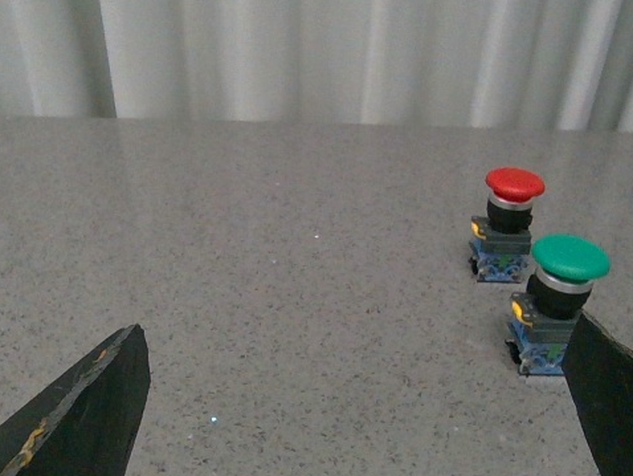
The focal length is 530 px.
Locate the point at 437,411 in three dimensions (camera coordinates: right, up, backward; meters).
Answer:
(0.063, -0.091, -0.280)

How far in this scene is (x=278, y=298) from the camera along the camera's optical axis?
0.360 meters

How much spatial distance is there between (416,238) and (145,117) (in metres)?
0.423

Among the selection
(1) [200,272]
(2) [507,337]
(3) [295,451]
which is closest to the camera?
(3) [295,451]

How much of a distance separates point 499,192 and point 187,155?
35.6 cm

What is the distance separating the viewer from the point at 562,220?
470mm

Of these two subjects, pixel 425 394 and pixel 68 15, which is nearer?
pixel 425 394

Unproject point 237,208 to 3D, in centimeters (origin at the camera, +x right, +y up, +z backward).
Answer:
(-7.1, 2.6, -47.3)

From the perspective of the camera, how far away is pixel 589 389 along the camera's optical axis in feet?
0.310

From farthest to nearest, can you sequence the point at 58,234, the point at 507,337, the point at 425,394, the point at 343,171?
1. the point at 343,171
2. the point at 58,234
3. the point at 507,337
4. the point at 425,394

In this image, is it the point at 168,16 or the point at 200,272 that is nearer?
the point at 200,272

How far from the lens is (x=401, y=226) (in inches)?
17.87

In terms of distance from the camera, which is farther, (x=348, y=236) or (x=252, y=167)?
(x=252, y=167)

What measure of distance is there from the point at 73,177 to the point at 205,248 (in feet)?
0.680

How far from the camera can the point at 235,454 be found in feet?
0.829

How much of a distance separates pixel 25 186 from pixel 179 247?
0.206 meters

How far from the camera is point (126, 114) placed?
67.1 cm

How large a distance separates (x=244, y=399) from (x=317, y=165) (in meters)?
0.333

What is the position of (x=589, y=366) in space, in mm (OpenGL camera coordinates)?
(48, -23, -94)

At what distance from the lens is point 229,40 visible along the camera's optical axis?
63.3cm

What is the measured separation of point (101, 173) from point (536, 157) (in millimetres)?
478

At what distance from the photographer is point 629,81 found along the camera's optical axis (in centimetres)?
66.9

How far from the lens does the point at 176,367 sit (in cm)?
30.1
